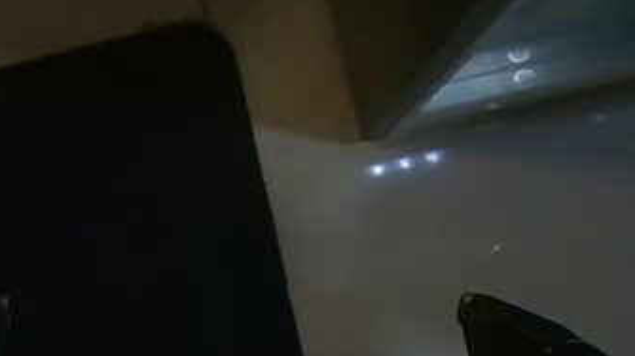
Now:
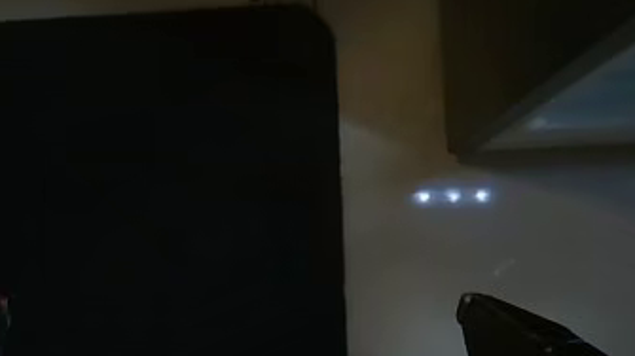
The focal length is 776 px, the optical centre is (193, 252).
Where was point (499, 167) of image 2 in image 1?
[413, 143]
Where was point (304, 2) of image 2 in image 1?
[196, 18]
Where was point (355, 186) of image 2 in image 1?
[279, 189]
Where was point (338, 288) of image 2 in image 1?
[282, 292]
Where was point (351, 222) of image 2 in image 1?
[282, 225]
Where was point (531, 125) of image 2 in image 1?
[429, 104]
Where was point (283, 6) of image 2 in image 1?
[176, 25]
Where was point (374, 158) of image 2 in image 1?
[293, 157]
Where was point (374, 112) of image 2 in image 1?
[284, 113]
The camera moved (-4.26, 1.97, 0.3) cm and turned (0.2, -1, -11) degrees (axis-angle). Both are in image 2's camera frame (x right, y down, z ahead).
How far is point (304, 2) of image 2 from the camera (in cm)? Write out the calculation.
Same point in image 1: (196, 18)
Lens distortion: small
Without the rotation = (196, 18) rotated by (-0.2, 1, 11) degrees = (254, 27)
Disparity in x = 254 − 304 = -50 px
Pixels from centre = 254 − 193 = 61 px
Depth = (focal length × move right − pixels from centre × move ahead) / disparity = (776 × (-4.26) − 61 × 0.3) / (-50) = (-3305.76 − 18.3) / (-50) = -3324.06 / (-50) = 66.5 cm
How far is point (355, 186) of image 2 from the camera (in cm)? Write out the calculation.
Same point in image 1: (279, 189)
Lens distortion: small
Without the rotation = (279, 189) rotated by (-0.2, 1, 11) degrees = (303, 210)
Disparity in x = 303 − 355 = -52 px
Pixels from centre = 303 − 193 = 110 px
Depth = (focal length × move right − pixels from centre × move ahead) / disparity = (776 × (-4.26) − 110 × 0.3) / (-52) = (-3305.76 − 33) / (-52) = -3338.76 / (-52) = 64.2 cm
